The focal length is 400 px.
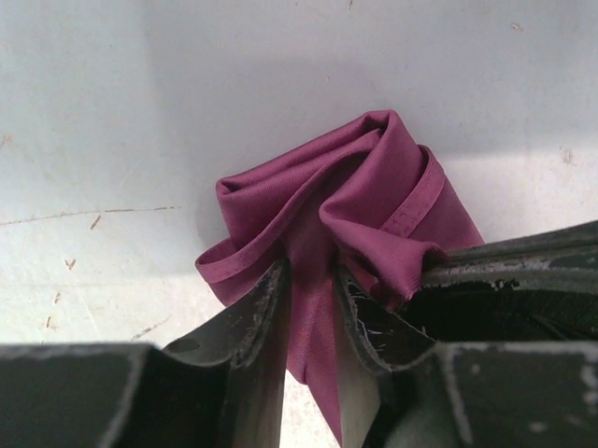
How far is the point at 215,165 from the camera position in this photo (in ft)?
0.469

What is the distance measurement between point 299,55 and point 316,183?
43mm

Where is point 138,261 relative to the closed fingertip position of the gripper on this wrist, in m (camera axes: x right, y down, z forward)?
(-0.064, -0.004, 0.002)

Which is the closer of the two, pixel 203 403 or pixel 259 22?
pixel 203 403

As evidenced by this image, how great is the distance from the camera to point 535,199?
0.156 metres

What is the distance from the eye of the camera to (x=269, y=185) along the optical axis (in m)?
0.135

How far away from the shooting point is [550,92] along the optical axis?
0.144 meters

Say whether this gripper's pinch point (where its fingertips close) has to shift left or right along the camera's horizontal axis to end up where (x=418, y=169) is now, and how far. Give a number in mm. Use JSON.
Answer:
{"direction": "right", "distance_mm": 35}

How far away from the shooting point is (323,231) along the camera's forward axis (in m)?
0.138

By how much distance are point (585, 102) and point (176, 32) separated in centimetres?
14.8

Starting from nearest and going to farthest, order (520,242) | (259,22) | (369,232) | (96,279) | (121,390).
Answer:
1. (121,390)
2. (520,242)
3. (369,232)
4. (259,22)
5. (96,279)

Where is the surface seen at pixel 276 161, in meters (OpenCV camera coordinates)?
(-0.008, -0.022, 0.141)

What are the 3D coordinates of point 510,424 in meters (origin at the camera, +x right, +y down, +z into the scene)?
(0.016, 0.015, 0.030)

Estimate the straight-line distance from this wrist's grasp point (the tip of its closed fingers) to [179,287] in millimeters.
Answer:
50

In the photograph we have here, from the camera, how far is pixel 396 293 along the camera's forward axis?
0.321 ft

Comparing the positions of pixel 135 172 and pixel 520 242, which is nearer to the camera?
pixel 520 242

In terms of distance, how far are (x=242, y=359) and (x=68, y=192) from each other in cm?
10.9

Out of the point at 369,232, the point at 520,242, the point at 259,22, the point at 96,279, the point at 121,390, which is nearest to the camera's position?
the point at 121,390

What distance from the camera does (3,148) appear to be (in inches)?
5.36

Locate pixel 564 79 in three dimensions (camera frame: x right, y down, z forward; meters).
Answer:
(0.097, -0.053, 0.143)

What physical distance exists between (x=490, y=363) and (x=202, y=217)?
127 mm

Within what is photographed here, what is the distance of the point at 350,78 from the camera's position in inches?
5.41

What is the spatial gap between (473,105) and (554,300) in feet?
0.292

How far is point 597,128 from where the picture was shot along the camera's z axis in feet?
0.489

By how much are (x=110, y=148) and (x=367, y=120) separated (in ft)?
0.290

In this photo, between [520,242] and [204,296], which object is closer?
[520,242]

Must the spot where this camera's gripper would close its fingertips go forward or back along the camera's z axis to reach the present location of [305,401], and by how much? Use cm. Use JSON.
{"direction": "forward", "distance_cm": 2.8}
